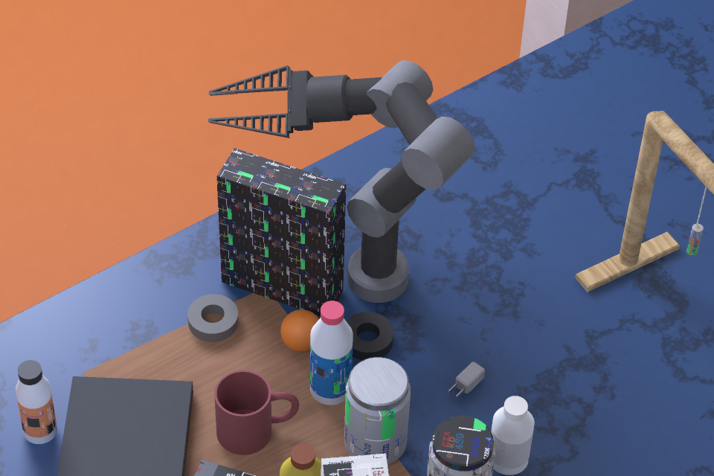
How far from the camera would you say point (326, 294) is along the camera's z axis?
104.34 inches

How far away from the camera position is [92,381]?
2578 mm

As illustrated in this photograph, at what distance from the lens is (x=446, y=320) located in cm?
269.5

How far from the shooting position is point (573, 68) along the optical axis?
3.021m

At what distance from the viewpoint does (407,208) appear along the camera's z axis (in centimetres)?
261.3

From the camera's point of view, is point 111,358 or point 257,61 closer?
point 111,358

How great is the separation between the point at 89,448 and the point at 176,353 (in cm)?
20.3

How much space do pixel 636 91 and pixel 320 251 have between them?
671 mm

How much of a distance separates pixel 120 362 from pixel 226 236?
0.730 ft

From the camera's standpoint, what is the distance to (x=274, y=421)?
8.365 ft

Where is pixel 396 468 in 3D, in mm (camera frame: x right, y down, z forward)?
(51, 299, 2534)

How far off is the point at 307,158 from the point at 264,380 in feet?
4.800

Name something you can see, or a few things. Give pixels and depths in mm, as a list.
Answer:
- bottle (35, 403): 2477 mm

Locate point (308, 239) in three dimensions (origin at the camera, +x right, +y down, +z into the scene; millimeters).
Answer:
(-64, 1, 2578)

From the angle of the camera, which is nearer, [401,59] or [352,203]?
[352,203]

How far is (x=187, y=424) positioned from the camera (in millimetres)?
2538

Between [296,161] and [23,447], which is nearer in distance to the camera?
[23,447]

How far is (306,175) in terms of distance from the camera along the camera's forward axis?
100.87 inches
